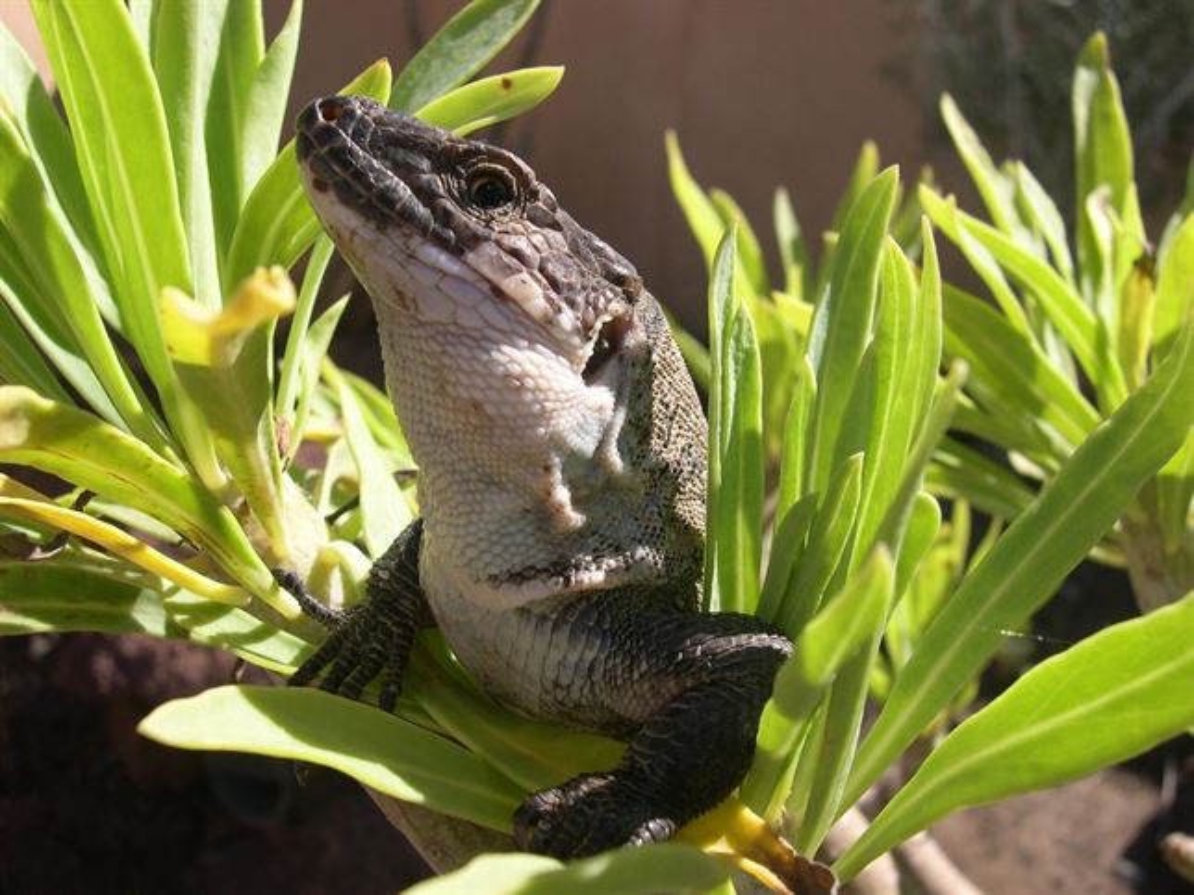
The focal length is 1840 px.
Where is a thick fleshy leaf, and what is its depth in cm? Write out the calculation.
Pixel: (342, 745)
Opposite edges: (156, 708), (520, 794)
Apparent size = √((520 - 156)² + (794 - 708)²) = 374 px
Real size ≈ 4.5 cm
Distance from the camera = focal length · real size / apparent size = 1840 · 4.5 / 374 = 22.1 cm
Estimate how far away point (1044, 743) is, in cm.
21.5
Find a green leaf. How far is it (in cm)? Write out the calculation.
Pixel: (735, 443)
Opposite edges: (731, 228), (735, 603)
Apparent size = √((735 - 731)² + (603 - 228)²) = 375 px
Real size ≈ 5.3 cm
Distance from the camera = focal length · real size / apparent size = 1840 · 5.3 / 375 = 26.0 cm
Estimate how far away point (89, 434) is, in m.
0.225
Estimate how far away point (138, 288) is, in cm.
25.2
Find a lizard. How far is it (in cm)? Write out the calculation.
Pixel: (534, 480)
Opposite edges: (401, 113), (668, 836)
Apparent size = √((668 - 401)² + (836 - 113)²) = 771 px
Real size ≈ 10.5 cm
Distance from the camera = focal length · real size / apparent size = 1840 · 10.5 / 771 = 25.1 cm
